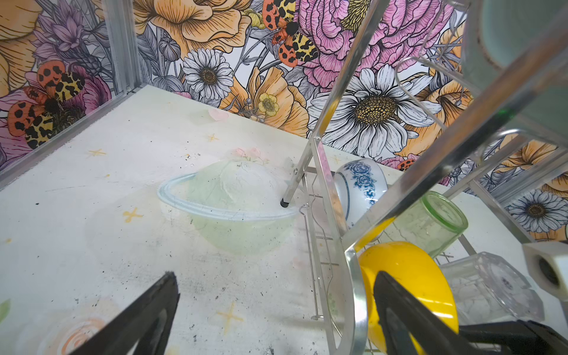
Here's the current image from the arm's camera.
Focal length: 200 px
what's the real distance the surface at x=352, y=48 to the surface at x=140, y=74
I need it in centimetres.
roughly 54.8cm
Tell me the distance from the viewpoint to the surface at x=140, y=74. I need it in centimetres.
It's 52.3cm away.
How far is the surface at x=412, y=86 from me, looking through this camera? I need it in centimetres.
The camera is 49.8cm from the surface at x=412, y=86.
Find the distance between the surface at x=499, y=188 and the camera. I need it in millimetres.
685mm from the camera.
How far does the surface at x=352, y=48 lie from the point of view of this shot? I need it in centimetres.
It's roughly 21.7cm from the lens.
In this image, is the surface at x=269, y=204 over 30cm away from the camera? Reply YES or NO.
YES
